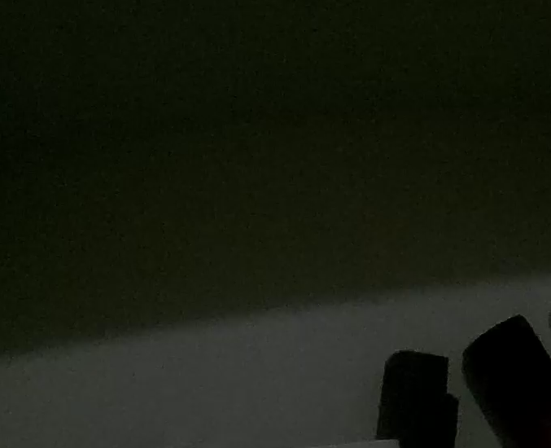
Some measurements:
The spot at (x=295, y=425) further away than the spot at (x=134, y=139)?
No

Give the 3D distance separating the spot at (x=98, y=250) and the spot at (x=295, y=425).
Approximately 0.097 m

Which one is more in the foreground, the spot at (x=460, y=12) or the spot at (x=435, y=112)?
The spot at (x=460, y=12)

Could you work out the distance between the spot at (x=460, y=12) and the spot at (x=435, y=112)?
Approximately 0.059 m

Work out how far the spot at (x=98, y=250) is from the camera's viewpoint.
Approximately 0.224 m

